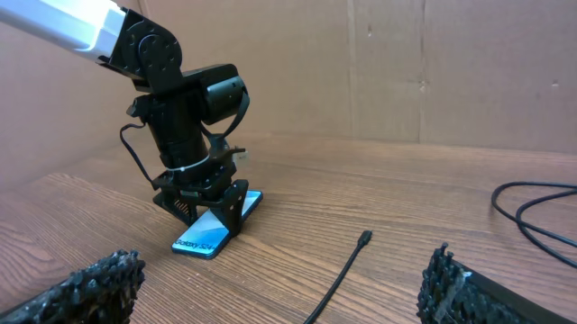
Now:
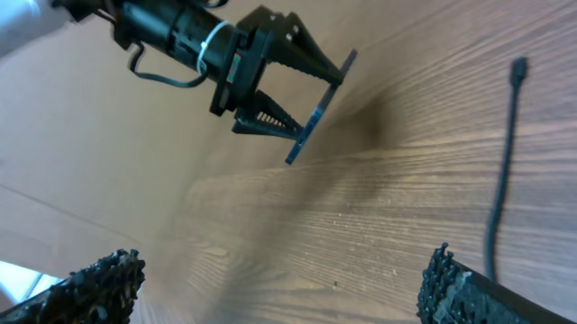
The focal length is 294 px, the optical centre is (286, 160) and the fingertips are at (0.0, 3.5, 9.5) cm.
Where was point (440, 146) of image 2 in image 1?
[299, 259]
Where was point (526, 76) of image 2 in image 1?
[367, 243]
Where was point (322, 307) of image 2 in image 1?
out of view
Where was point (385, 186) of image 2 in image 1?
[246, 269]
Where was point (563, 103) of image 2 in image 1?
[375, 270]
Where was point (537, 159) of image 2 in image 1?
[349, 298]
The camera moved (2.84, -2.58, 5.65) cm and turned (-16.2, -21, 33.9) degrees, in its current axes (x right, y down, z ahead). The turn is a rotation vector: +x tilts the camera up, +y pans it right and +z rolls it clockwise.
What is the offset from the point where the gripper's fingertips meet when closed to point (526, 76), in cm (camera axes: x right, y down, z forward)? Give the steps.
Match in image 1: (367, 243)
Lens distortion: small, but there's too little parallax to triangulate reliably
Estimated depth ≈ 24.2 cm
Right of the camera ≈ 20.0 cm
Down from the camera ≈ -7.1 cm
Offset = (right, down, depth) − fingertips = (20.0, -7.1, 24.2) − (0.0, 3.5, 9.5) = (20.0, -10.6, 14.7) cm
Between the fingers? no
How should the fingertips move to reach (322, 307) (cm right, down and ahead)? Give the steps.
Match in image 1: out of view, so can't triangulate
Estimated depth ≈ 29.1 cm
Right of the camera ≈ 3.6 cm
Down from the camera ≈ 14.7 cm
Offset = (right, down, depth) − fingertips = (3.6, 14.7, 29.1) − (0.0, 3.5, 9.5) = (3.6, 11.2, 19.6) cm
Between the fingers? no
